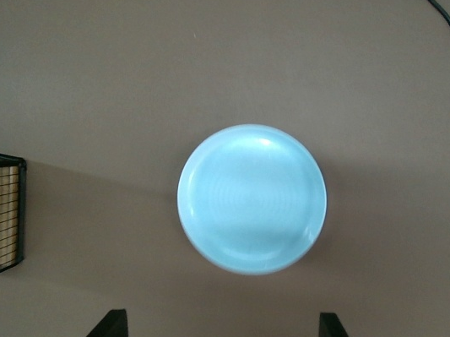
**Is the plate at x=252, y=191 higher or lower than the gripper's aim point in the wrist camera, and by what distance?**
4.3 cm up

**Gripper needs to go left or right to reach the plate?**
Right

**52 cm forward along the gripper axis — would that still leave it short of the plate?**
No

